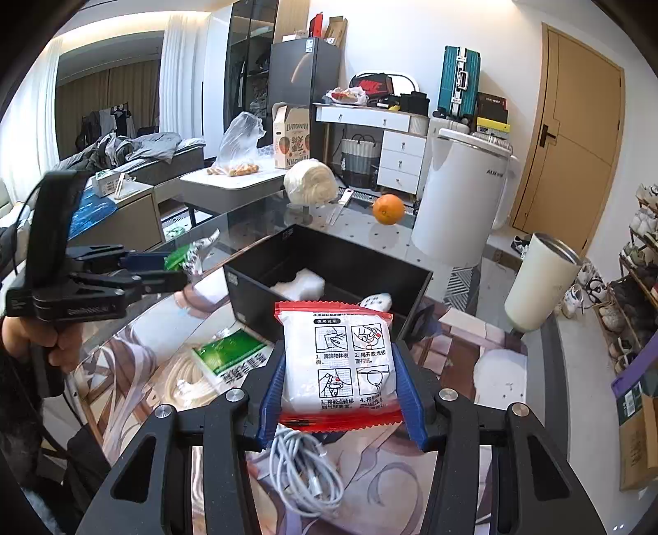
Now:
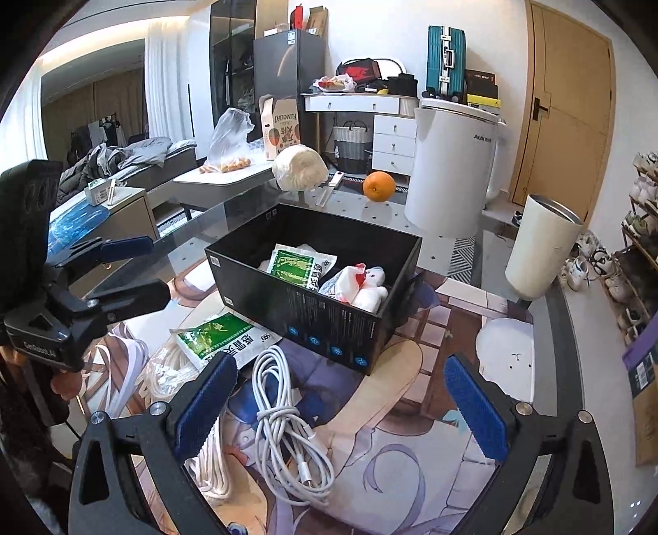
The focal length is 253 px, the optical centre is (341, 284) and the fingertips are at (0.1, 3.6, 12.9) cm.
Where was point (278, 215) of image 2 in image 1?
[293, 234]
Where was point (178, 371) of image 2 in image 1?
[193, 385]
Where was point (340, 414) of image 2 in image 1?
[348, 434]
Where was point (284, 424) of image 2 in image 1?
[298, 442]
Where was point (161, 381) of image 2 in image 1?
[176, 394]
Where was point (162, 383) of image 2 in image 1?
[176, 396]
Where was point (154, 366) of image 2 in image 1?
[167, 377]
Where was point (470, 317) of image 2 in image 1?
[470, 347]
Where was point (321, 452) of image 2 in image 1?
[331, 468]
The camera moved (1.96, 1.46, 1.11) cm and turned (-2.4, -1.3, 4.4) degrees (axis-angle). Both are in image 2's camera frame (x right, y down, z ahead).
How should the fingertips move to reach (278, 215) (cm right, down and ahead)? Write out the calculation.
In image 1: (293, 234)
Lens distortion: too large to triangulate
Estimated depth: about 29.4 cm
Right of the camera: about -7.7 cm
Down from the camera: about -8.5 cm
From the fingertips = (right, down, depth) - fingertips = (-7.7, -8.5, 29.4) - (0.1, 3.6, 12.9) = (-7.8, -12.1, 16.5) cm
Is that point where the fingertips would close? no
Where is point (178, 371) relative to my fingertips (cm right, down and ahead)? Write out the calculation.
In image 1: (193, 385)
Lens distortion: too large to triangulate
Estimated depth: about 16.3 cm
Right of the camera: about -13.1 cm
Down from the camera: about 6.9 cm
From the fingertips = (right, down, depth) - fingertips = (-13.1, 6.9, 16.3) - (0.1, 3.6, 12.9) = (-13.2, 3.3, 3.4) cm
Is that point where the fingertips would close? no
